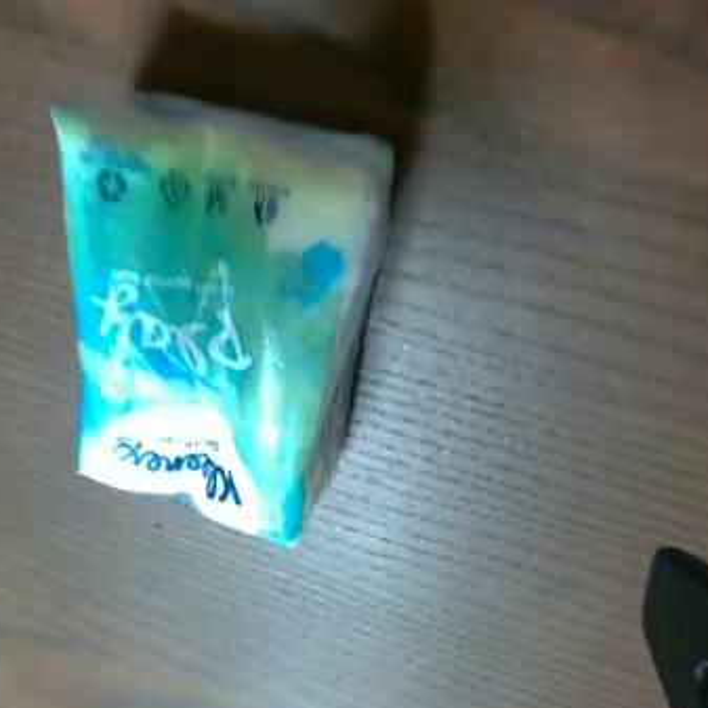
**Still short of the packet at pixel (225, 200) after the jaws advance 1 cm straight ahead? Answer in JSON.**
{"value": true}

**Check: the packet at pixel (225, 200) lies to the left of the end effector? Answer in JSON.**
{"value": true}

